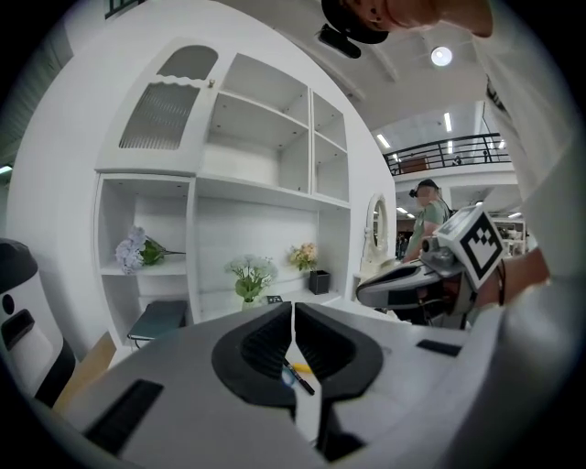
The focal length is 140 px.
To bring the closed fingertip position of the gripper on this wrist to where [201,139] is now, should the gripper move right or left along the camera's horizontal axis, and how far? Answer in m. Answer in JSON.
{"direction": "left", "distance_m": 0.259}

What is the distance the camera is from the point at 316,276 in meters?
0.766

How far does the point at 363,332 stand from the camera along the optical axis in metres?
0.056

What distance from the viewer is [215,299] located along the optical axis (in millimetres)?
549

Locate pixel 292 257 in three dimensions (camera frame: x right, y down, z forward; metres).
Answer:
(-0.003, 0.127, 0.756)

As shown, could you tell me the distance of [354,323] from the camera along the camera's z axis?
6.5 centimetres

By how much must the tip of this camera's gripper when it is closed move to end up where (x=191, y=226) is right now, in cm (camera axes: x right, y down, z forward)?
(-27.9, -7.6, 21.3)

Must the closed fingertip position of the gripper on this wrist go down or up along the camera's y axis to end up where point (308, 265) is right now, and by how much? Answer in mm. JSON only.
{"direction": "down", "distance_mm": 112}

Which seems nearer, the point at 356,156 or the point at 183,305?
the point at 183,305

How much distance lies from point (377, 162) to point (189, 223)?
81.39 inches

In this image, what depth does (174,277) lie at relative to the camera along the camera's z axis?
451 millimetres

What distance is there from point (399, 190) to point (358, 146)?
331.2 cm

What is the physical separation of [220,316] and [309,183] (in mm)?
672

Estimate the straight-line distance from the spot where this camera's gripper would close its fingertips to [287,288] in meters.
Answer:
0.702

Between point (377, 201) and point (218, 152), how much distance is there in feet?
5.434

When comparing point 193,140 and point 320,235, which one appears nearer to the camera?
point 193,140

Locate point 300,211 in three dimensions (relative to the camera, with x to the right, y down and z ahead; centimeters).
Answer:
(4.7, -14.5, 82.8)

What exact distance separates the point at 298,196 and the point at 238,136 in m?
0.436

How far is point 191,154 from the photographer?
28.6cm

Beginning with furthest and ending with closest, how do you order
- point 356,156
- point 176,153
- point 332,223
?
point 356,156 → point 332,223 → point 176,153

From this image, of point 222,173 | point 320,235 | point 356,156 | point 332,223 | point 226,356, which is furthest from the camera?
point 356,156

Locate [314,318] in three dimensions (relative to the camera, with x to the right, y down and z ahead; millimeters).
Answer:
(14, 53, 80)

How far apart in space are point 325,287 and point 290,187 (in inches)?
23.04

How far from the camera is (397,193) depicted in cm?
355.8

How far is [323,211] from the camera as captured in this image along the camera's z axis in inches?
33.53

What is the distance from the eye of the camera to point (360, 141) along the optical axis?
126.6 cm

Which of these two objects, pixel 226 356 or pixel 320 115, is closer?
pixel 226 356
